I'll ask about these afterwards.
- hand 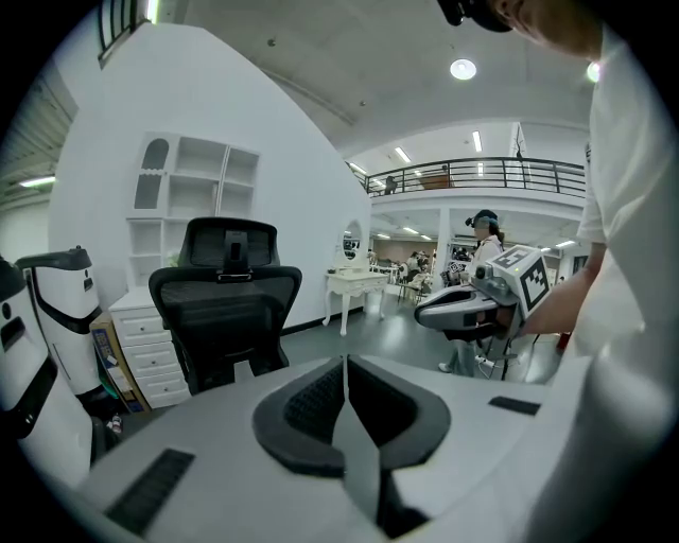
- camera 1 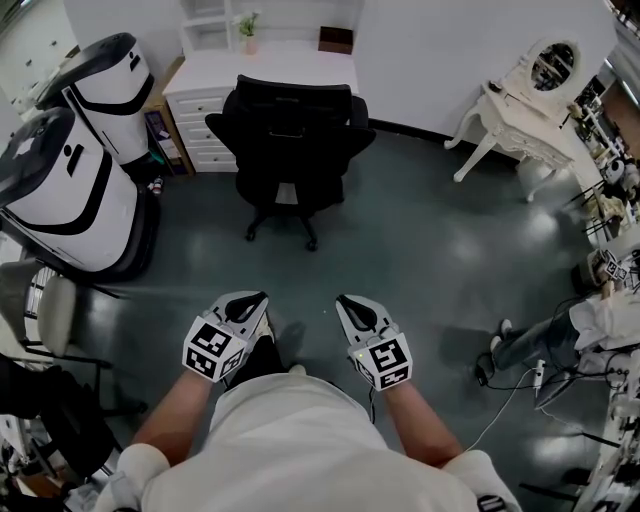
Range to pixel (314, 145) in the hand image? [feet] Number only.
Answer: 6
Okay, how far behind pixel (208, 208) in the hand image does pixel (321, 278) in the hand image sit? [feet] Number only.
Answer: 4
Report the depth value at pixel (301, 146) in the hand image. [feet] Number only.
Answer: 5
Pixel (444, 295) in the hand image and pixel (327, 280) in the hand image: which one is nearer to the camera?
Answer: pixel (444, 295) in the hand image
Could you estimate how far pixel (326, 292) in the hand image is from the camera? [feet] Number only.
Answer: 7
